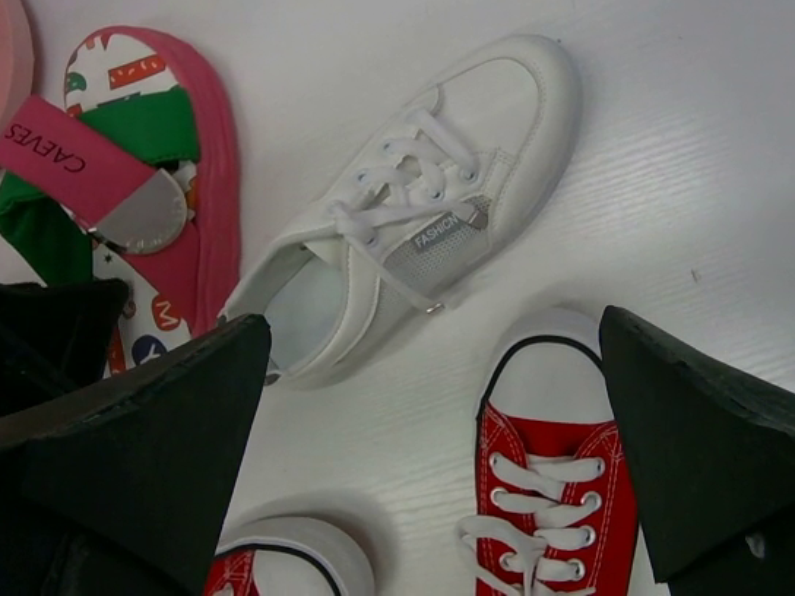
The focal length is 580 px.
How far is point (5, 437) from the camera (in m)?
0.072
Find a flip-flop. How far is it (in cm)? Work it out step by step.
Pixel: (136, 164)
Edges: (36, 271), (232, 117)
Span in pixels = √((232 - 36)² + (271 - 117)²) = 249 px
Actual span ≈ 13.9 cm
Distance = focal length × actual span / span in pixels = 580 × 13.9 / 249 = 32.4 cm
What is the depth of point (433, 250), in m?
0.289
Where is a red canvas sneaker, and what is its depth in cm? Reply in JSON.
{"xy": [553, 530], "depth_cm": 27.0}
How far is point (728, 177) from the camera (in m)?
0.302
